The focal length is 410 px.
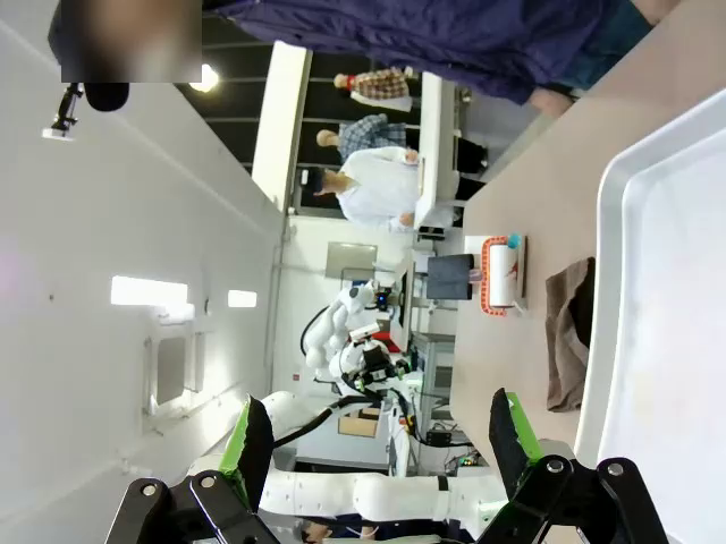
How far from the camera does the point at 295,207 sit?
585.7 cm

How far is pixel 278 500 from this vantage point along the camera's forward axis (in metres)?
0.859

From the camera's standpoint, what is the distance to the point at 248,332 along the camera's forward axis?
4.801 metres

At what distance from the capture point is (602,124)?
0.421m

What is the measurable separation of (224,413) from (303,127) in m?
4.103

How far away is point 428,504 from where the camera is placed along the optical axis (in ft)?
2.788

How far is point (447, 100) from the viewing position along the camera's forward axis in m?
1.844

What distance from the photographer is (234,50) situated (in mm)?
5663

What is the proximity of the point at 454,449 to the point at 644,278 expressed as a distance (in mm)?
2321

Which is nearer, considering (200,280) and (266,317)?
(200,280)

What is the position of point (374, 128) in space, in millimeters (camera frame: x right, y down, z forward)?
(98, -1283, 3396)

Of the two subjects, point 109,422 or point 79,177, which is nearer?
point 79,177

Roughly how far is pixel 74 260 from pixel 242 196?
260.2 cm

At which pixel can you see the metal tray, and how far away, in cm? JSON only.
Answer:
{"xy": [600, 283], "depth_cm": 38.5}

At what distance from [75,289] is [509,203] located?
2.044 m

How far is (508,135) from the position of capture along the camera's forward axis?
3100mm

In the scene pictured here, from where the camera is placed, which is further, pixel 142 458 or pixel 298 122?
pixel 298 122

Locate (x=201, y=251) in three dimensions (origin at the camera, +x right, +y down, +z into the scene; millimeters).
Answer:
(-1383, -238, 3367)
